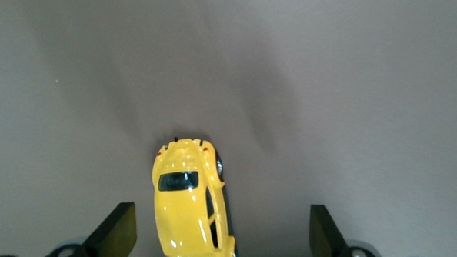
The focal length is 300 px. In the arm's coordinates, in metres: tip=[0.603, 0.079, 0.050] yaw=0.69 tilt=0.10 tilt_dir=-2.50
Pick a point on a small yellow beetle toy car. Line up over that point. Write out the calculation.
Small yellow beetle toy car: at (191, 213)
Going straight down, the gripper lands at: (236, 176)
Gap right in the image ≈ -0.023 m
Gap up in the image ≈ -0.011 m
Image right, in the arm's axes = (cos(yaw), sin(yaw)) = (cos(0.69), sin(0.69)) = (0.771, 0.637)
Image up, in the arm's axes = (-sin(yaw), cos(yaw)) = (-0.637, 0.771)
Move = gap right · image right + gap up · image up = -0.023 · (0.771, 0.637) + (-0.011) · (-0.637, 0.771) = (-0.011, -0.023) m
Goal = tip + move = (0.603, 0.079) + (-0.011, -0.023) = (0.592, 0.056) m
Length of the move = √((-0.011)² + (-0.023)²) = 0.025 m
Lined up to begin with (within 0.02 m)? 0.025 ≥ 0.02, so no
